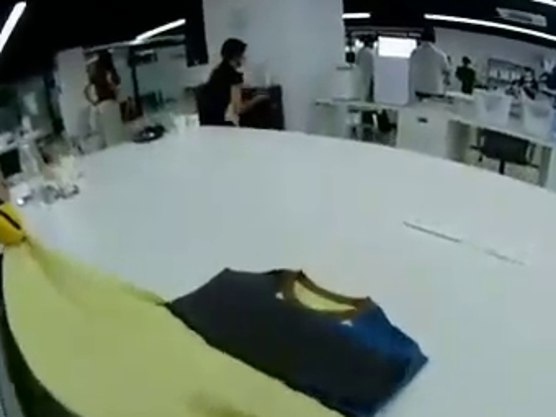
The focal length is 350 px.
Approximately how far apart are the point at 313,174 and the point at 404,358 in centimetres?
69.6

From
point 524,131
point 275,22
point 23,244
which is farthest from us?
point 275,22

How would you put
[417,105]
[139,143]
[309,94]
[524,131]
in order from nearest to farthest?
[139,143], [524,131], [417,105], [309,94]

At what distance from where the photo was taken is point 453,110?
2457 mm

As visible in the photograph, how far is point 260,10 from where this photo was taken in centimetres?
284.8

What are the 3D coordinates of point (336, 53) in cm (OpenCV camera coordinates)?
(59.2, -163.9, 332.3)

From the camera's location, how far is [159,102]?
5637 millimetres

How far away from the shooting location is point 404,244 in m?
0.615

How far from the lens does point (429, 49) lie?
12.332 feet

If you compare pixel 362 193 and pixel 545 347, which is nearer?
pixel 545 347

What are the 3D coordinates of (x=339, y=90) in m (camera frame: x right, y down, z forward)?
(0.505, -1.003, 2.769)

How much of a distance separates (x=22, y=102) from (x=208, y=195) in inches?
226.76

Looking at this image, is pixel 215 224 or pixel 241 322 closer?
pixel 241 322

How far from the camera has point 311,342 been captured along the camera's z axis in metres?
0.385

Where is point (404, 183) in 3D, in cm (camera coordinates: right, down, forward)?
(34.3, -7.7, 90.6)

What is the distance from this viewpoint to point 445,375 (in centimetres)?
33.6

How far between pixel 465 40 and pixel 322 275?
6.532 meters

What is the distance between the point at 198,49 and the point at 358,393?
3.869 m

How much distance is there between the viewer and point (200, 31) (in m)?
3.406

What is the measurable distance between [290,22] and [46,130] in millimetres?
4536

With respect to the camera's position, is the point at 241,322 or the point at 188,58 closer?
the point at 241,322

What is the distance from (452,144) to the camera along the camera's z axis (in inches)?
94.78

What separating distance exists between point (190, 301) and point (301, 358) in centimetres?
19.8
